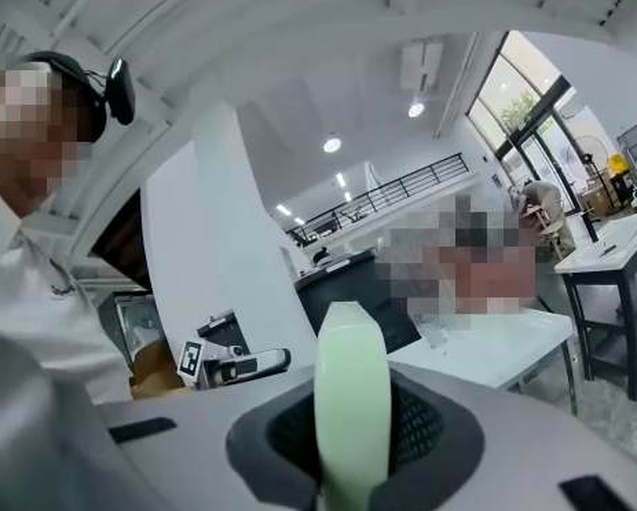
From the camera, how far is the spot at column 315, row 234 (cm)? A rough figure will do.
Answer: 604
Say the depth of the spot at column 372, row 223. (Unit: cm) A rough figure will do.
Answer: 548
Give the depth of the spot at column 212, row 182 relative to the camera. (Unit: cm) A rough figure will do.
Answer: 99
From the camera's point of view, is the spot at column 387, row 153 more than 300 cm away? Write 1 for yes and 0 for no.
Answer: 1
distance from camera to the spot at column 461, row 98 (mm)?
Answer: 3903
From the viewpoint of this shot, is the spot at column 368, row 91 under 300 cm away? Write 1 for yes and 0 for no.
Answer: 0
